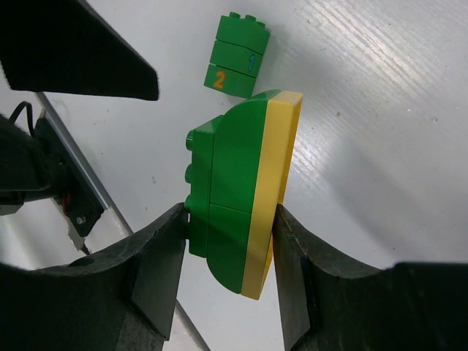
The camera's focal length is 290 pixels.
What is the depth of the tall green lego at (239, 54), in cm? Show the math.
Actual size ≈ 4.1 cm
Opposite edges: (213, 48), (261, 60)
Size in the image = √((261 − 213)² + (60 − 48)²) = 49 px
Distance = focal length × actual size ÷ size in the image = 290 × 4.1 ÷ 49 = 24.3 cm
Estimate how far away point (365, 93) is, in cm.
20.8
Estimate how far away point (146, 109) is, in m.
0.332
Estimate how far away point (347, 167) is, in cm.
22.1
